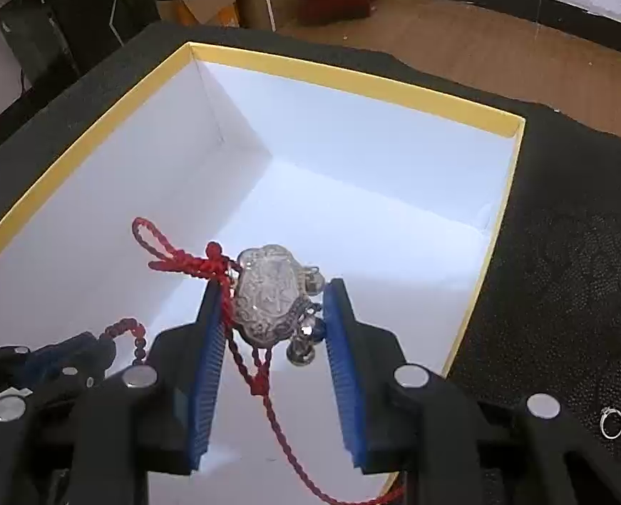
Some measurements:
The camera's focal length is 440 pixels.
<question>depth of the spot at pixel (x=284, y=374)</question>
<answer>26.1 centimeters</answer>
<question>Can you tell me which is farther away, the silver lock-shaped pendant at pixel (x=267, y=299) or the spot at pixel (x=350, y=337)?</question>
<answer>The silver lock-shaped pendant at pixel (x=267, y=299)</answer>
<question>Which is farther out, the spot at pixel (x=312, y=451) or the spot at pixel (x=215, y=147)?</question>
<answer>The spot at pixel (x=215, y=147)</answer>
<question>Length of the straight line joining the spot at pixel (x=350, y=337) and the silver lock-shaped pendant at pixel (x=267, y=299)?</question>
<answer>3.1 centimeters</answer>
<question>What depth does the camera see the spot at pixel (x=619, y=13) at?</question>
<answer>99.9 centimeters</answer>
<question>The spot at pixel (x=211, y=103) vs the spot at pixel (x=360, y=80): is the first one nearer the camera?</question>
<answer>No</answer>
